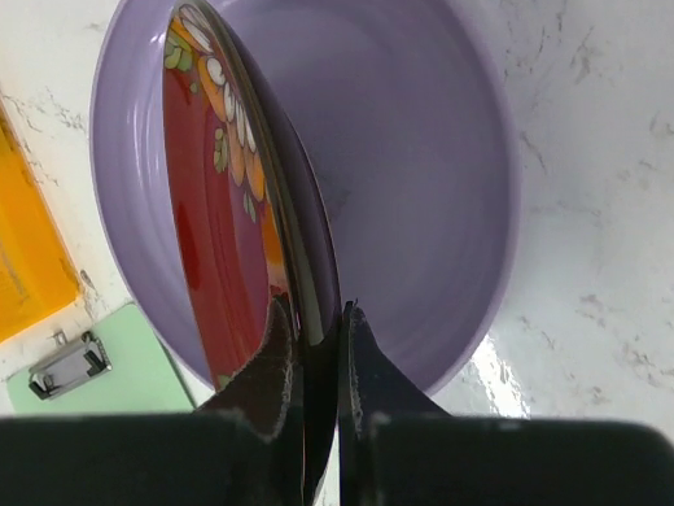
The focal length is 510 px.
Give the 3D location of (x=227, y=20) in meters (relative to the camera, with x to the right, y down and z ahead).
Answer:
(-0.046, -0.098, 0.211)

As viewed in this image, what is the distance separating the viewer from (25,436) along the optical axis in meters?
0.034

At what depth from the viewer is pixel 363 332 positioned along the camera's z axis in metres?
0.119

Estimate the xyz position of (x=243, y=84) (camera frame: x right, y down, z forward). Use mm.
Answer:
(-22, -39, 118)

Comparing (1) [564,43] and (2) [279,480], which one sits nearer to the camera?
(2) [279,480]

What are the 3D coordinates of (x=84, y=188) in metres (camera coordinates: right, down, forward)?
(-0.149, -0.038, 0.295)

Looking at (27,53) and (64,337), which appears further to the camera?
(64,337)

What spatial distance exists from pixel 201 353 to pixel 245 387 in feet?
0.541

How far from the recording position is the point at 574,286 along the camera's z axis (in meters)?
0.170

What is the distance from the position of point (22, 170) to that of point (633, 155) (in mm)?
334

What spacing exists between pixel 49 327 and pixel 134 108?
0.205 metres

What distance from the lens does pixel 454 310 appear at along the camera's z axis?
0.600 ft

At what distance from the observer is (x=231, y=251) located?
182 mm

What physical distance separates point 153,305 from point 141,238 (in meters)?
0.034

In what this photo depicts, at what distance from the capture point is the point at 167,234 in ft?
0.838

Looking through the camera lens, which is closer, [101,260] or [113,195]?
[113,195]

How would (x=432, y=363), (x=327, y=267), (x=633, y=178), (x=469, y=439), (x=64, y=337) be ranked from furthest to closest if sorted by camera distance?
(x=64, y=337) > (x=432, y=363) > (x=633, y=178) > (x=327, y=267) > (x=469, y=439)

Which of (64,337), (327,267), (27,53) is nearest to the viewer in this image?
(327,267)

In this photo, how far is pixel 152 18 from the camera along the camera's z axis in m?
0.208

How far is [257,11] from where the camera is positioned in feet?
0.668

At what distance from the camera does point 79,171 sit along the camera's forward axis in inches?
11.55

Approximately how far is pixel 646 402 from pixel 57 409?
382 millimetres

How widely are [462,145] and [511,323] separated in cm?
6.7
